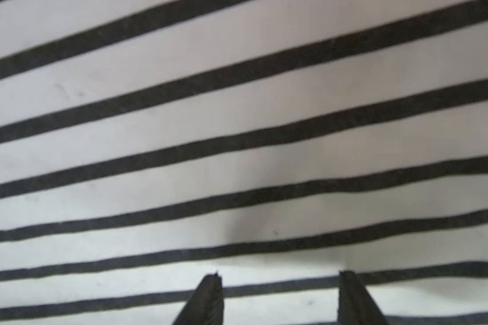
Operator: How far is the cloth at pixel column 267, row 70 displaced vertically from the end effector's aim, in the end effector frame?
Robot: up 63 millimeters
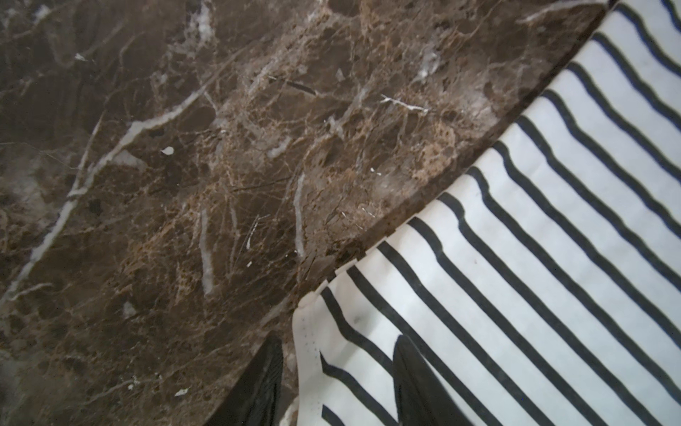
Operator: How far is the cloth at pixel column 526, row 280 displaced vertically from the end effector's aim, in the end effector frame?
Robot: up 6 millimeters
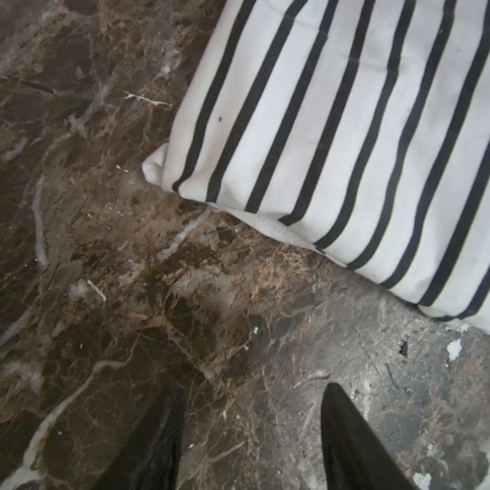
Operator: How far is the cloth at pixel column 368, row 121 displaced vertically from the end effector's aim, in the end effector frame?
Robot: up 69 millimeters
